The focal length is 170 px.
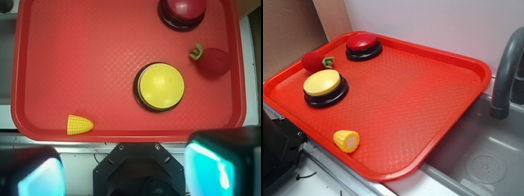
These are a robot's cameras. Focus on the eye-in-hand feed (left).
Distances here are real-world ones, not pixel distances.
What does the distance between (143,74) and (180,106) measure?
0.089 m

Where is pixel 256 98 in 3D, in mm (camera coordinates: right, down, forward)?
(239, 0, 307)

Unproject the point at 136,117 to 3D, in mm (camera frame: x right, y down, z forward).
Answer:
(11, 33, 287)

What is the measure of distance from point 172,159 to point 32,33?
331 mm

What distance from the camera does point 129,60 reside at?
0.958ft

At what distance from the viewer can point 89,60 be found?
0.948ft

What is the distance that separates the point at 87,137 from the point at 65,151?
0.050 metres

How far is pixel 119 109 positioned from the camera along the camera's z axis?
286mm

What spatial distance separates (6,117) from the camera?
0.907 ft

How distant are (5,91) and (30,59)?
7.3 cm

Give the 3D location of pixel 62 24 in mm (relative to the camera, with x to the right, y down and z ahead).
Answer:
(-124, -133, 291)

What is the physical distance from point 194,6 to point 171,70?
115 mm

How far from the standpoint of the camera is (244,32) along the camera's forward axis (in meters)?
0.313

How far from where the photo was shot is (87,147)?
0.920 feet

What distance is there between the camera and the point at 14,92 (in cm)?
26.5

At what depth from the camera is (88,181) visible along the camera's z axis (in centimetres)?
27.7

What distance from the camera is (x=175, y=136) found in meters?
0.275

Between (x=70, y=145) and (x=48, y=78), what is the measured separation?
122 millimetres
